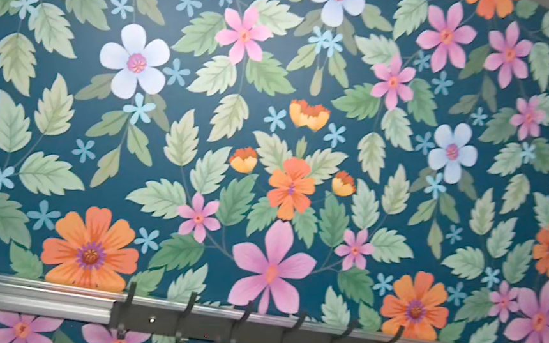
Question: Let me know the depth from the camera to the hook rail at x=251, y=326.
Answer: approx. 61.1 cm

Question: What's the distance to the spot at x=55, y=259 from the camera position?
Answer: approx. 53.6 cm

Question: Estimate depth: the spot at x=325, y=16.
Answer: approx. 61.4 cm

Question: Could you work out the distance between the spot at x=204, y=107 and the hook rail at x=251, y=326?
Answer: approx. 28.7 cm

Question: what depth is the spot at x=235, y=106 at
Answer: approx. 58.8 cm

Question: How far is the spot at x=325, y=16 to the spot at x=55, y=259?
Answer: approx. 48.2 cm

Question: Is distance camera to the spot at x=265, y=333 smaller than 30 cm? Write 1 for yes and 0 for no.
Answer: 0

